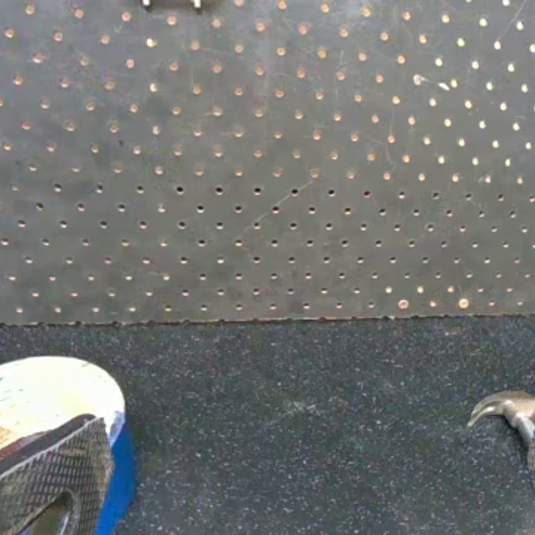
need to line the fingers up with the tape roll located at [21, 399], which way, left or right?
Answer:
Left, as far as I can tell.
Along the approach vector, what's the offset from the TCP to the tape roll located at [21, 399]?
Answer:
11.7 centimetres forward.
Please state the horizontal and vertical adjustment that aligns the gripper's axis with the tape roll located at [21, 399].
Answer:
It's 16.1 centimetres left and 10.7 centimetres down.
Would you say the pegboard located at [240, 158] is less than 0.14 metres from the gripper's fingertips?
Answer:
No
